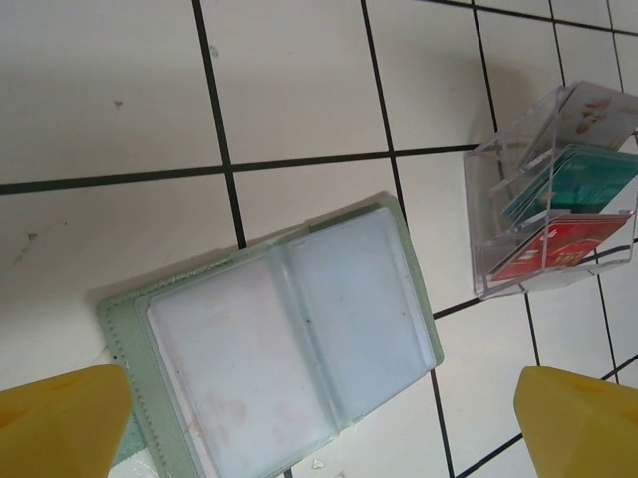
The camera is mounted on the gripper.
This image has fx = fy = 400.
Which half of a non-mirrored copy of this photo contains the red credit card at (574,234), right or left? right
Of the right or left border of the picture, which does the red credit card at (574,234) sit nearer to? right
